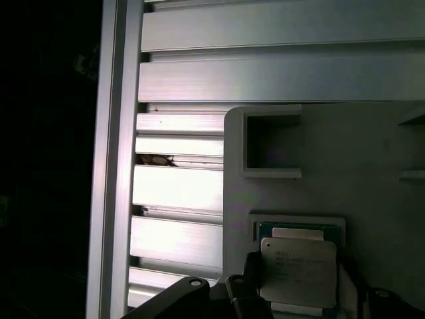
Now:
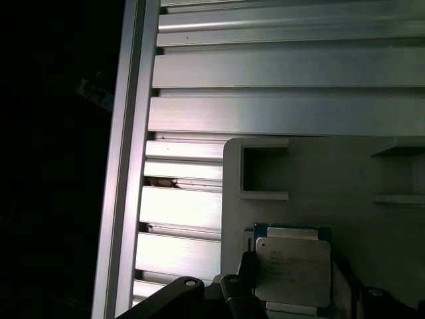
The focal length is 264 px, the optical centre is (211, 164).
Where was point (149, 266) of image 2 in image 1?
[145, 252]
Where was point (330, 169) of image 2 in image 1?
[349, 141]
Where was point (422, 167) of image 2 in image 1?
out of view
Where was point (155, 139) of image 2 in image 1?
[148, 111]
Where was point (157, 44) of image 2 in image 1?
[145, 0]
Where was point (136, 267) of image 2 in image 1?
[131, 253]
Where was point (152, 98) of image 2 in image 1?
[142, 64]
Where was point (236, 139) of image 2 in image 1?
[238, 108]
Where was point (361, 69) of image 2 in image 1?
[390, 18]
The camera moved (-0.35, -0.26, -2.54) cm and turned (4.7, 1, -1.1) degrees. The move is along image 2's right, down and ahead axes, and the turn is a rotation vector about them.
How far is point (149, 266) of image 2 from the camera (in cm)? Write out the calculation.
In image 1: (145, 252)
Lens distortion: small
Without the rotation = (145, 252) rotated by (-4.7, -1, 1.1) degrees = (136, 276)
Parallax in x = 136 - 149 = -13 px
Pixels from centre = 136 - 211 = -75 px
Depth = (focal length * move right - pixels from centre * move ahead) / parallax = (264 * (-0.35) - (-75) * (-2.54)) / (-13) = (-92.4 - 190.5) / (-13) = -282.9 / (-13) = 21.8 cm
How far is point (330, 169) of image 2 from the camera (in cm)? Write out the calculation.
In image 1: (349, 141)
Lens distortion: small
Without the rotation = (349, 141) rotated by (-4.7, -1, 1.1) degrees = (343, 165)
Parallax in x = 343 - 330 = 13 px
Pixels from centre = 343 - 211 = 132 px
Depth = (focal length * move right - pixels from centre * move ahead) / parallax = (264 * (-0.35) - 132 * (-2.54)) / 13 = (-92.4 - (-335.28)) / 13 = 242.88 / 13 = 18.7 cm
